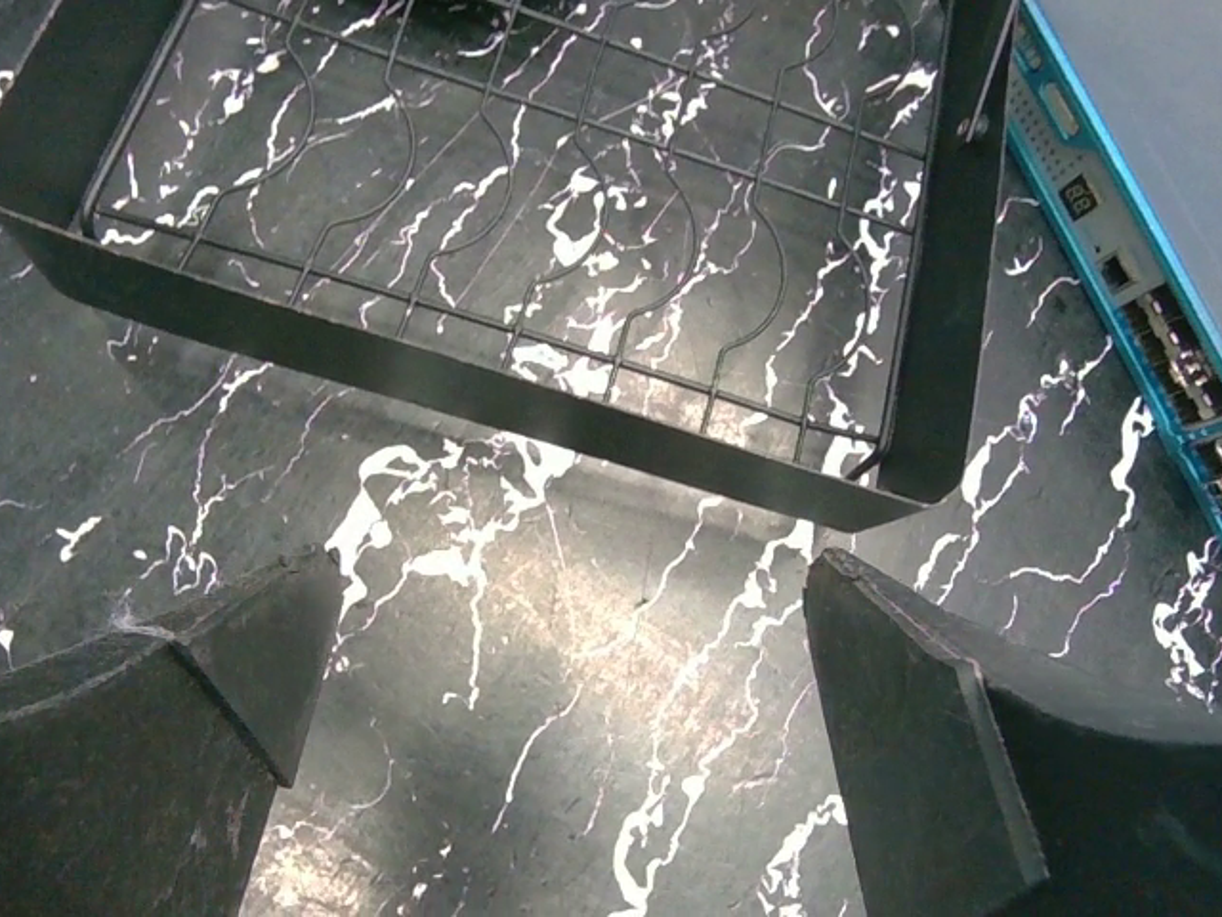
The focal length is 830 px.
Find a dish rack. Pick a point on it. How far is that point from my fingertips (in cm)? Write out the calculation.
Where the fingertips would meet: at (566, 565), depth ≈ 14.9 cm
Dish rack: at (600, 220), depth ≈ 32.3 cm
Ahead = object depth - fingertip depth = 32.3 - 14.9 = 17.4 cm
Right of the fingertips ≈ 0.4 cm
Down from the fingertips ≈ -11.4 cm
Total distance = √(ahead² + right² + down²) = √(17.4² + 0.4² + (-11.4)²) = 20.8 cm
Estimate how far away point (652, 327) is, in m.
0.32
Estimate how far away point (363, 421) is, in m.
0.28
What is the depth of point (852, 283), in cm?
34.1
